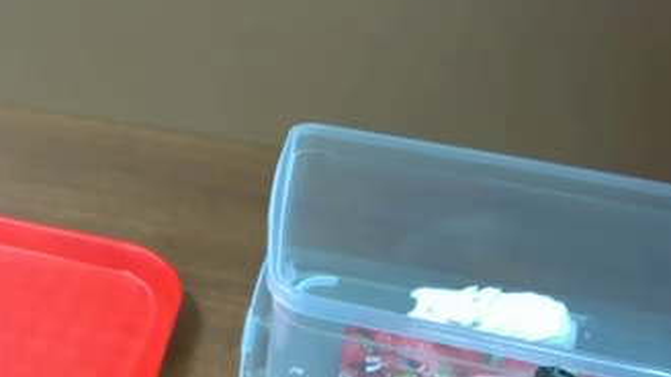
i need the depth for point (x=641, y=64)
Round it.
60 cm, roughly.
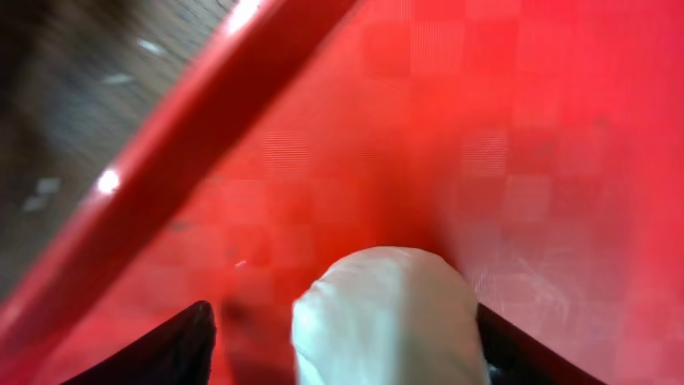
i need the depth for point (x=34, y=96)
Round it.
9 cm, roughly.
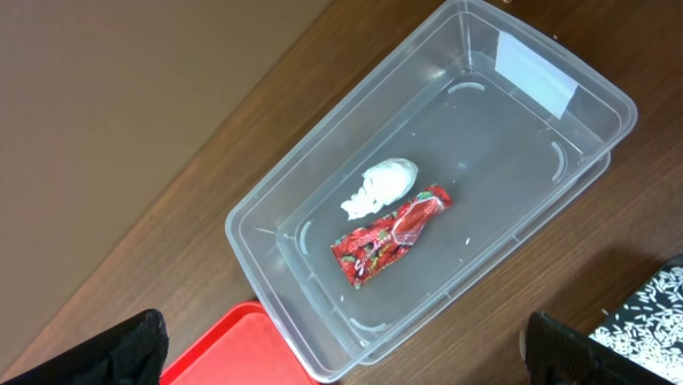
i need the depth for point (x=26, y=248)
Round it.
48 cm, roughly.
